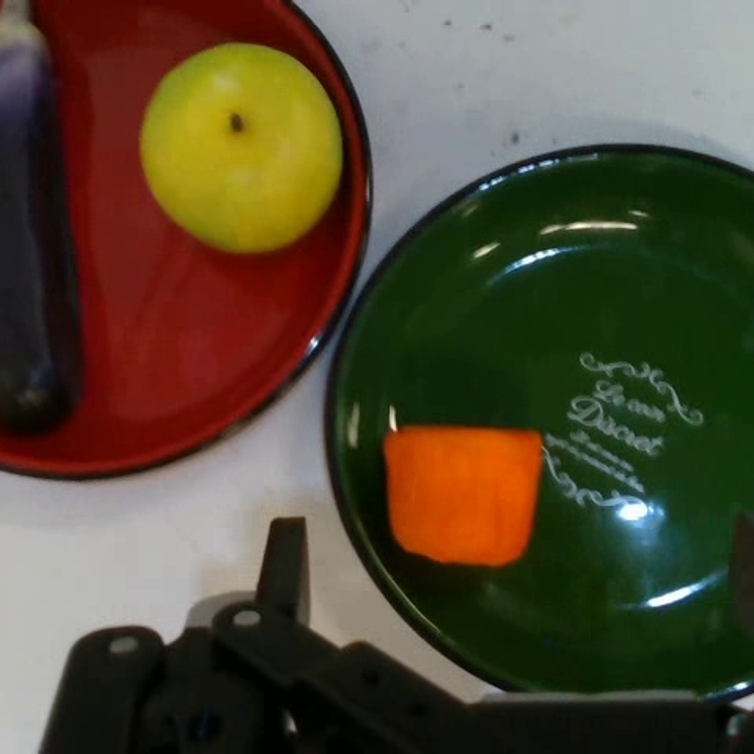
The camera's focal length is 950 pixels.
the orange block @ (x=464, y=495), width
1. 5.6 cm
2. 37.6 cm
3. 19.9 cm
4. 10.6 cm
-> 1
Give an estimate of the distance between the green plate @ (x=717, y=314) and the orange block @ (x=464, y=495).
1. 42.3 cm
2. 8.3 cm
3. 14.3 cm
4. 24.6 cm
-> 3
